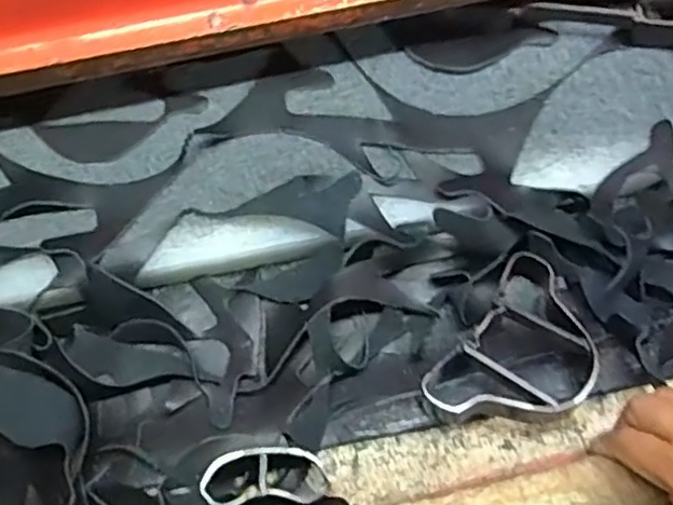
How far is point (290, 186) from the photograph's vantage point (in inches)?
19.80

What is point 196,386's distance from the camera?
499 millimetres

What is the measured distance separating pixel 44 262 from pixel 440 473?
0.314 metres

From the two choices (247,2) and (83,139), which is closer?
(247,2)

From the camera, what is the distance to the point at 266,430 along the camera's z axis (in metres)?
0.483

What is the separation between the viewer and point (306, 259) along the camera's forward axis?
1.708 ft

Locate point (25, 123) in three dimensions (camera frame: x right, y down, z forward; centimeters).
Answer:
(-24.1, -10.0, 55.0)

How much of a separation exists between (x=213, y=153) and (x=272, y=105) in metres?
0.060

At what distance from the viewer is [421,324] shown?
51.8cm

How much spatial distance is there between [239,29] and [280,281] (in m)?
0.183

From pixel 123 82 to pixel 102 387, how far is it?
23.4cm

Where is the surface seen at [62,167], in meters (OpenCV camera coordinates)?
(-0.206, -0.064, 0.532)

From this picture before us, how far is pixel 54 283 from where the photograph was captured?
50.6cm

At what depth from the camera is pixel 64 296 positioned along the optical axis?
19.92 inches

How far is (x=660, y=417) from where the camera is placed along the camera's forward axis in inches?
16.13

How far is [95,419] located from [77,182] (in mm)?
173

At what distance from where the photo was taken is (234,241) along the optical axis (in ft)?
1.690

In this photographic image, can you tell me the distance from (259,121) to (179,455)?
250 mm

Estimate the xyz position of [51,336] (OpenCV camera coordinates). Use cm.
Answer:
(-20.5, 6.0, 51.0)
